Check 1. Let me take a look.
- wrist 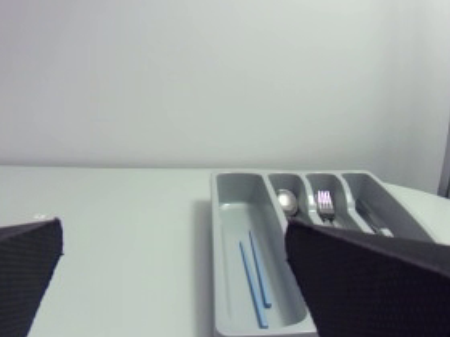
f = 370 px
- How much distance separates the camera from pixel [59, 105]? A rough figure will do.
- It's 747 millimeters away.
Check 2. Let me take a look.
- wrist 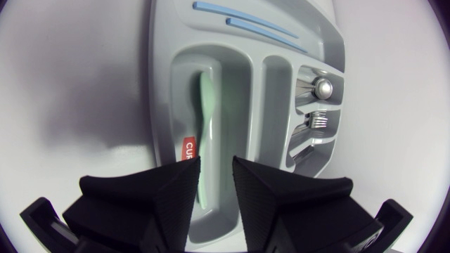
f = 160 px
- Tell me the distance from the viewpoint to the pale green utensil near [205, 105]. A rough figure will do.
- 123 millimeters, roughly.
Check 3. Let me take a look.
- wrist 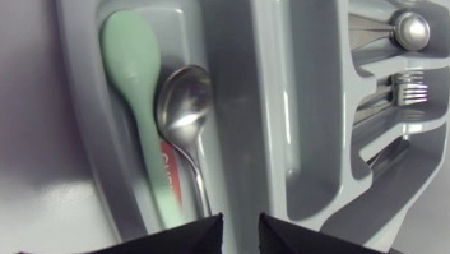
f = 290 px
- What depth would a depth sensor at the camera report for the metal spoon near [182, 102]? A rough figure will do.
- I'd estimate 121 millimeters.
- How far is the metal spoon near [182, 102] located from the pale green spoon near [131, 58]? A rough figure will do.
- They're about 29 millimeters apart.
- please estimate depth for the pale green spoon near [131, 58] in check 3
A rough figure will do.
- Around 106 millimeters.
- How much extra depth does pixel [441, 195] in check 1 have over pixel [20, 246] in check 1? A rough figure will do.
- Looks like 614 millimeters.
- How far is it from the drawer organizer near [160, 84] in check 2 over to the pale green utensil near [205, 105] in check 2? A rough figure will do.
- My estimate is 47 millimeters.
